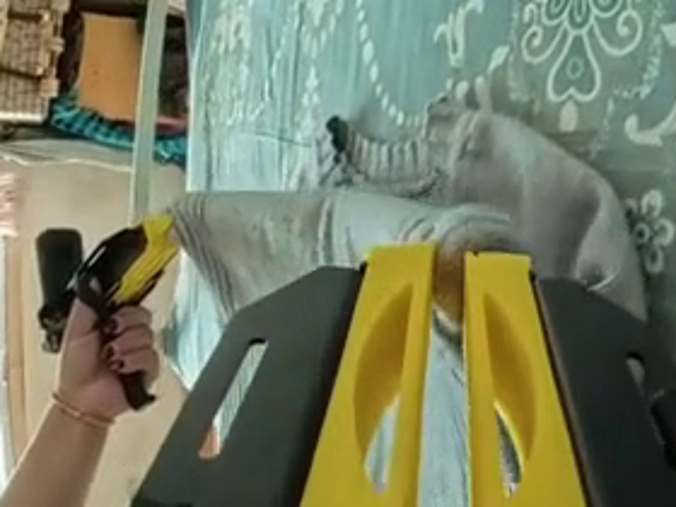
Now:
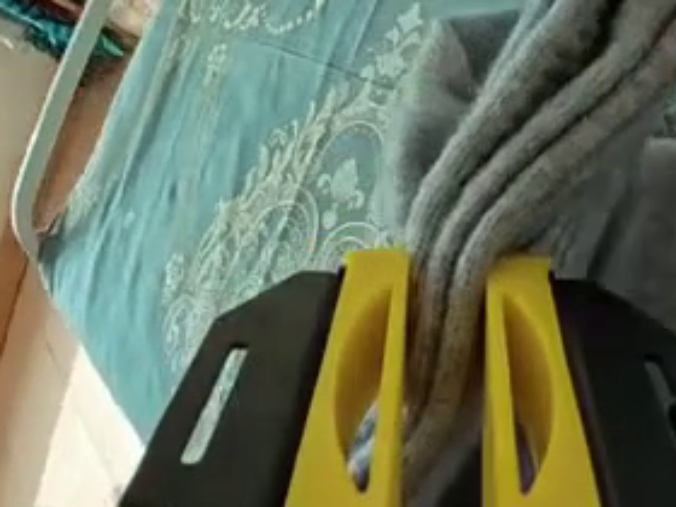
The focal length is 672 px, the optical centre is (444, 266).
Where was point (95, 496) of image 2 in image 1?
out of view
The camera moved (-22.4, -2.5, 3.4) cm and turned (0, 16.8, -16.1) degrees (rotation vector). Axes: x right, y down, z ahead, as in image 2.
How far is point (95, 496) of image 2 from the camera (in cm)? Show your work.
Match in image 1: out of view, so can't triangulate
Depth by eye ≈ 191.1 cm
